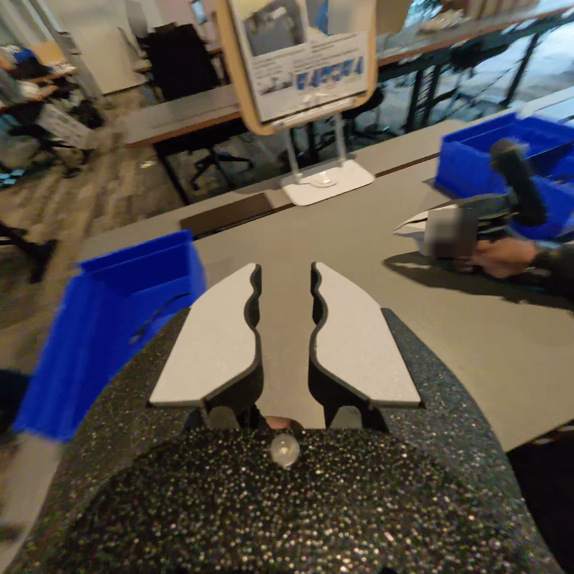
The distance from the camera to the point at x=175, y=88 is 240 centimetres.
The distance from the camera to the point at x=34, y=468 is 34 centimetres.
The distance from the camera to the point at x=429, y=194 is 58 centimetres.
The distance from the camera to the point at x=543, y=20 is 187 centimetres.
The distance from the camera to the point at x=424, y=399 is 6 centimetres.
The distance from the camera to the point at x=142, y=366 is 7 centimetres.
